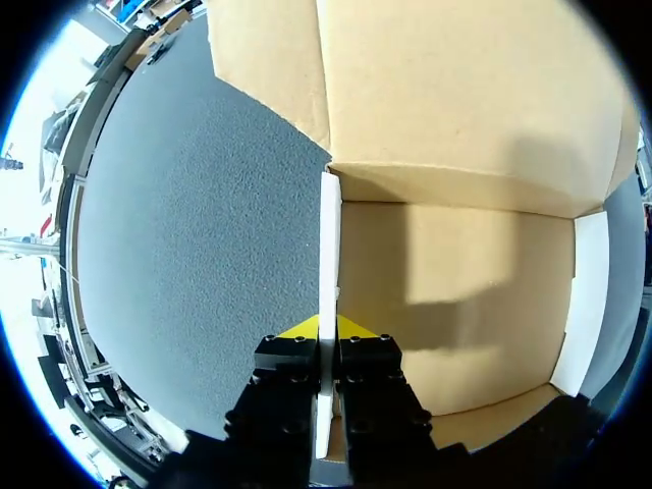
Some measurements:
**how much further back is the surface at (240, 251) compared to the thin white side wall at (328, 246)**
36 millimeters

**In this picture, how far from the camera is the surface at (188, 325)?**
124 millimeters

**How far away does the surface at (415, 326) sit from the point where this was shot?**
99 millimeters

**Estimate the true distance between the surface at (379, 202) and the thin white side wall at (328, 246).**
37 millimeters

